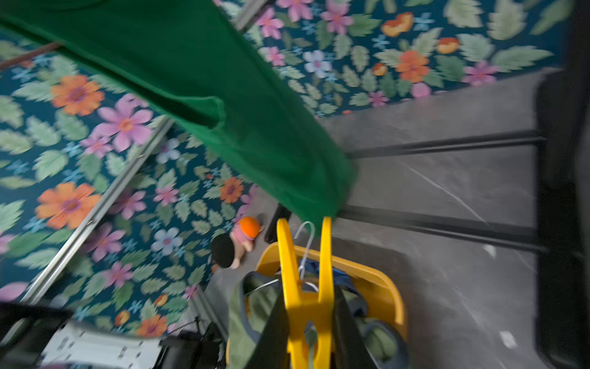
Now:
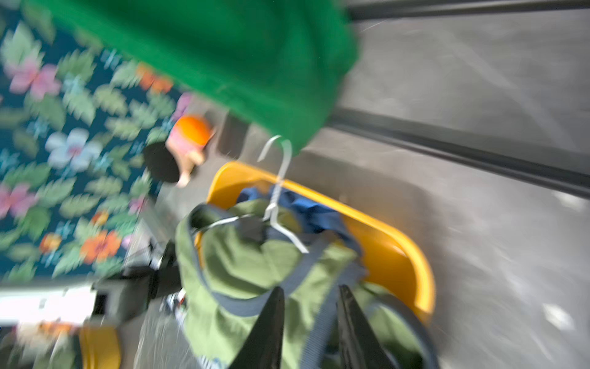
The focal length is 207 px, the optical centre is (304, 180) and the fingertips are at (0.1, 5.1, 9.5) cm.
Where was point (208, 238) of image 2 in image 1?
[254, 294]
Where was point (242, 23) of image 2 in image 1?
[289, 161]
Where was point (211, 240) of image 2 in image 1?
[257, 295]
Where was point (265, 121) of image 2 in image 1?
[301, 211]
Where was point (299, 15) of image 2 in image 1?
[319, 157]
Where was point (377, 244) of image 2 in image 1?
[377, 300]
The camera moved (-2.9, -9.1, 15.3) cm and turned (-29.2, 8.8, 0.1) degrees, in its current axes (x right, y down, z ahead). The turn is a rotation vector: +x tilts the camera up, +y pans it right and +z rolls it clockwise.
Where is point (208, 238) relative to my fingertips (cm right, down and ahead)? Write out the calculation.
Same point in image 1: (254, 294)
Lens distortion: small, but non-square pixels can throw off triangulation
Depth ~ 30.6 cm
Right of the camera ~ -14.3 cm
Down from the camera ~ 8.1 cm
From the fingertips = (right, down, depth) - fingertips = (-14.3, 8.1, 30.6) - (0.1, 5.1, 9.5) = (-14.4, 3.0, 21.1) cm
Is that point where the fingertips would close? no
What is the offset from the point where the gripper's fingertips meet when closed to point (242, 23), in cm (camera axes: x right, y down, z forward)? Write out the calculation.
Same point in image 1: (289, 161)
Lens distortion: small, but non-square pixels can throw off triangulation
Depth ~ 16.1 cm
Right of the camera ~ -4.8 cm
Down from the camera ~ -11.4 cm
From the fingertips = (right, down, depth) - fingertips = (-4.8, -11.4, 16.1) - (0.1, 5.1, 9.5) = (-4.9, -16.5, 6.6) cm
Is that point where the fingertips would close? no
